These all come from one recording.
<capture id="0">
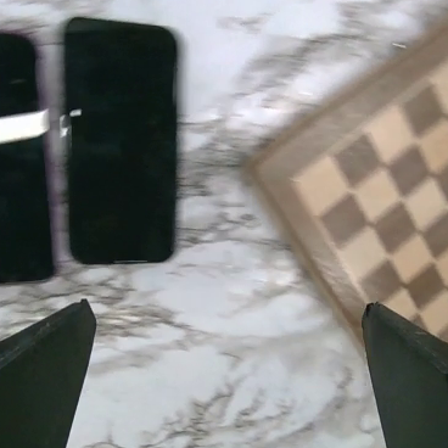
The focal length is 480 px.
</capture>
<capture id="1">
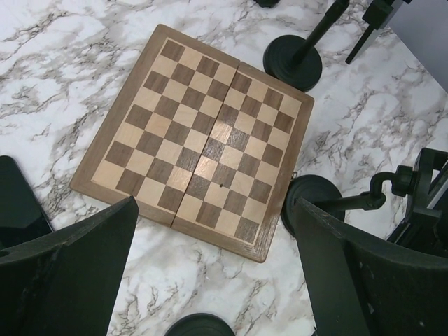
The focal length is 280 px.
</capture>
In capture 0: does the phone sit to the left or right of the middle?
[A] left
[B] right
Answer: A
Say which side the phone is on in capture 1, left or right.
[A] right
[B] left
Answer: B
